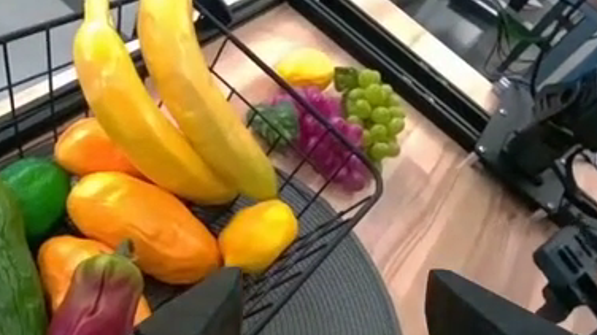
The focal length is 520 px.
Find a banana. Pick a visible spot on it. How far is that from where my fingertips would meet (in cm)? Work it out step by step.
Where the fingertips would meet: pixel (344, 294), depth ≈ 11.0 cm
Banana: pixel (157, 150), depth ≈ 33.5 cm
Ahead = object depth - fingertip depth = 33.5 - 11.0 = 22.5 cm
Right of the fingertips ≈ -10.1 cm
Down from the fingertips ≈ -5.5 cm
Total distance = sqrt(ahead^2 + right^2 + down^2) = sqrt(22.5^2 + (-10.1)^2 + (-5.5)^2) = 25.3 cm
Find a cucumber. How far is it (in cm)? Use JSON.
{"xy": [5, 288], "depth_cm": 28.3}
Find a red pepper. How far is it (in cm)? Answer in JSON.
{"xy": [94, 316], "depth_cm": 27.3}
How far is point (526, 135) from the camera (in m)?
0.603
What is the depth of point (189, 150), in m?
0.354
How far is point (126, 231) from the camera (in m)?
0.338
